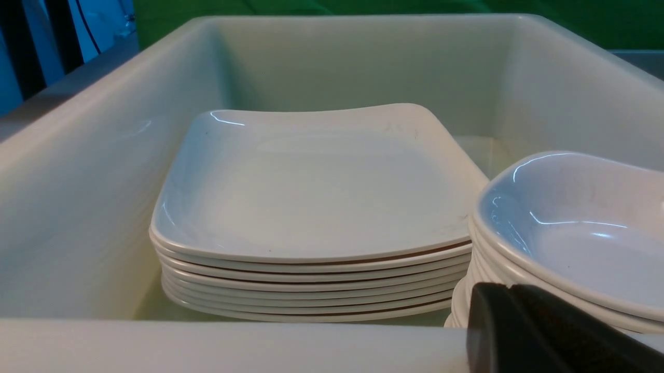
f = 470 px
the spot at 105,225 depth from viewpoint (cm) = 31
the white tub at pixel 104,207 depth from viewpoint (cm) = 31
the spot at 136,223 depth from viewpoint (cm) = 35
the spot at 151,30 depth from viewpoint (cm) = 61
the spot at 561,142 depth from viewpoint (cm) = 40
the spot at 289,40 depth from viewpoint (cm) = 53
